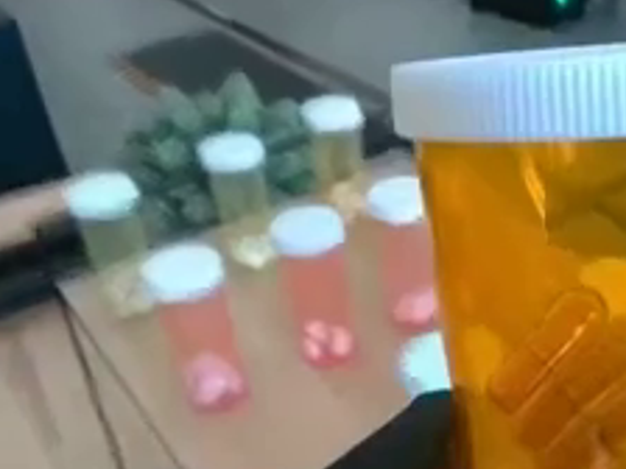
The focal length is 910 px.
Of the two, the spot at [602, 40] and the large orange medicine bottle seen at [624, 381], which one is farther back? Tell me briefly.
That's the spot at [602, 40].

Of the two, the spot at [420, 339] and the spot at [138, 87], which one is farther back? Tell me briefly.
That's the spot at [138, 87].

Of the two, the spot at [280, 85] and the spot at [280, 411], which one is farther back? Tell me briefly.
That's the spot at [280, 85].

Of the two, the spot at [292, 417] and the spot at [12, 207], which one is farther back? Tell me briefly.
That's the spot at [12, 207].

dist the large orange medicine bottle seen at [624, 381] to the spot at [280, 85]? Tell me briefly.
My estimate is 3262 mm.

